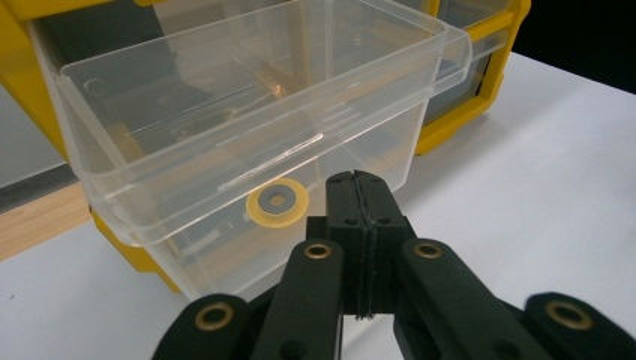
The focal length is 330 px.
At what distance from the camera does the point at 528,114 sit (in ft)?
1.28

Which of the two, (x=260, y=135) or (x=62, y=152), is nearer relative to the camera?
(x=260, y=135)

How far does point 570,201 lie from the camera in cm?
29.8

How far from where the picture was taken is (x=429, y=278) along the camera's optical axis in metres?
0.07

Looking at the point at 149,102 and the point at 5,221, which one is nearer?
the point at 149,102

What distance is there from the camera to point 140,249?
0.628 feet

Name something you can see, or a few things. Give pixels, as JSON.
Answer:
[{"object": "yellow ring", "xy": [276, 203]}]

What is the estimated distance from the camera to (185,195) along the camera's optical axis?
0.08 metres

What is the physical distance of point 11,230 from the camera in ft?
1.09

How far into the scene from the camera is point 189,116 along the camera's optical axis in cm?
17.6

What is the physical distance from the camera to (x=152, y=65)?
15.0 cm

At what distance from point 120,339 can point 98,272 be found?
7.0 centimetres

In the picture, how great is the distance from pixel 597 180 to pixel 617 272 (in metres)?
0.10

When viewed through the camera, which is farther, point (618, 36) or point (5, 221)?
point (618, 36)

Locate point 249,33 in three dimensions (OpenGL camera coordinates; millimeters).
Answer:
(-36, 77, -172)

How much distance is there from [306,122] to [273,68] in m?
0.12

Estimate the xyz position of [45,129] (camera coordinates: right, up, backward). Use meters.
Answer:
(-0.113, 0.021, -0.133)

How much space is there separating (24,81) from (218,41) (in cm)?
8.0
